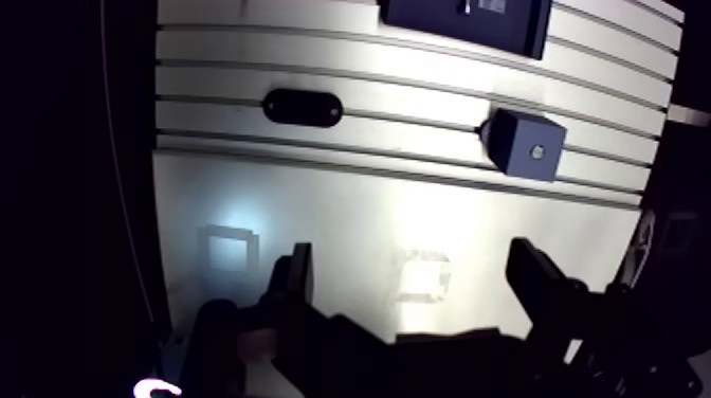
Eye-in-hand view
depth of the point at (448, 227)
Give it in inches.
23 inches.
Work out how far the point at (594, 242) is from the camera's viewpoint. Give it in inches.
23 inches.
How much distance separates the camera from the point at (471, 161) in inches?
22 inches.
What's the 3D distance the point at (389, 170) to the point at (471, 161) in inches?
5 inches.
